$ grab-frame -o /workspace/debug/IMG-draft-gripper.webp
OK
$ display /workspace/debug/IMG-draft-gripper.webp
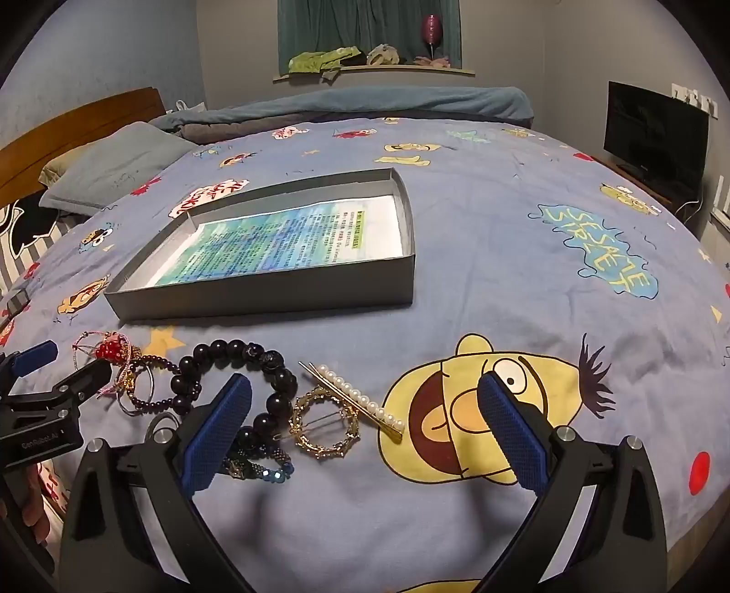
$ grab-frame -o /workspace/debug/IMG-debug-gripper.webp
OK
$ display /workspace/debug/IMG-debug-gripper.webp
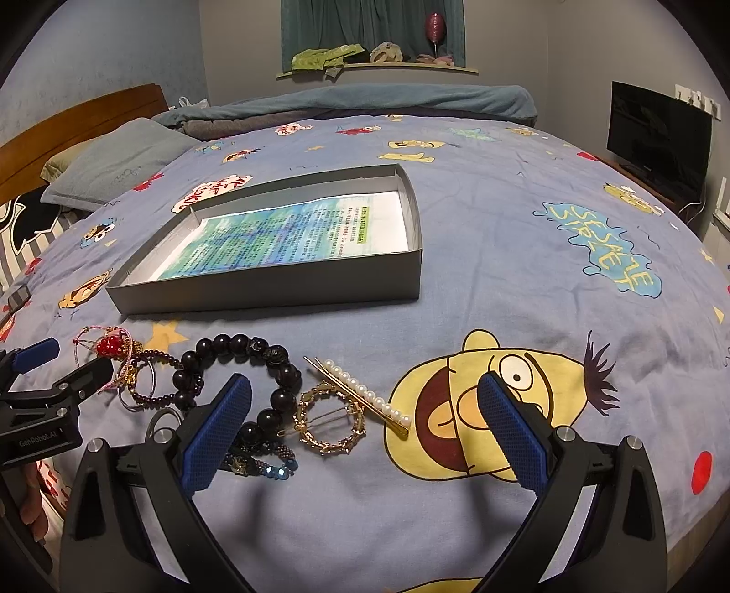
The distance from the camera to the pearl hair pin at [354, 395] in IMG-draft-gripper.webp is 15 centimeters.
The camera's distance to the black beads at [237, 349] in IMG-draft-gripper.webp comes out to 17 centimeters.
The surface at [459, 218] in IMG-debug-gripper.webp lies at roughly 26 centimeters from the camera.
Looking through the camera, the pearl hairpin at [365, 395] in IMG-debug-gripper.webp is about 14 centimeters away.
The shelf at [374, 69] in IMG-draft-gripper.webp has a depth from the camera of 165 centimeters.
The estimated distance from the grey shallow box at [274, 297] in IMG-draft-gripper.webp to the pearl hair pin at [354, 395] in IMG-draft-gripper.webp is 8 centimeters.
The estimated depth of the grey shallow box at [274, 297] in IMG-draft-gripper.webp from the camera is 18 centimeters.
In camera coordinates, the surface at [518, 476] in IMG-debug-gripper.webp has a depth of 6 centimeters.
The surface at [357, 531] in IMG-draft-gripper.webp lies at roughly 11 centimeters from the camera.
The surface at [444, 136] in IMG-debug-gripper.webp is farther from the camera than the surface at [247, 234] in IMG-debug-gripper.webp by 31 centimeters.
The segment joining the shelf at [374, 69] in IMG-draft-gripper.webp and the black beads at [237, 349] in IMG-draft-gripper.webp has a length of 237 centimeters.
